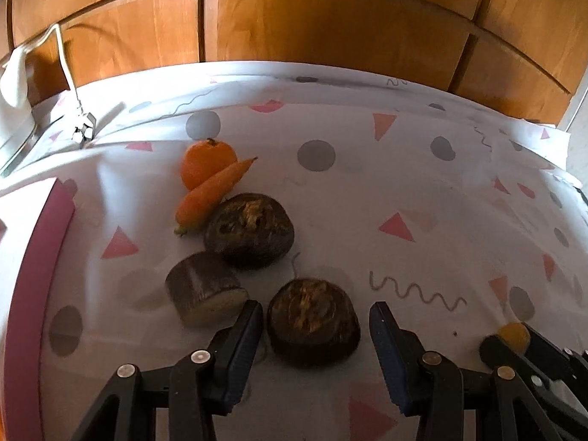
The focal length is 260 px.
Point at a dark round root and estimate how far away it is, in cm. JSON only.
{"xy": [313, 328], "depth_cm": 10.2}
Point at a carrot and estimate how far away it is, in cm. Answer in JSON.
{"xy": [213, 191], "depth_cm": 13.6}
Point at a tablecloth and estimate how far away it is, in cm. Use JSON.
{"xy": [403, 179], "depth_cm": 20.5}
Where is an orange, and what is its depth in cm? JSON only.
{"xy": [207, 159], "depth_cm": 14.3}
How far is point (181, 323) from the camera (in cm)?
10.9
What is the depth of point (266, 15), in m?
0.236
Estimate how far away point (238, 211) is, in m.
0.130
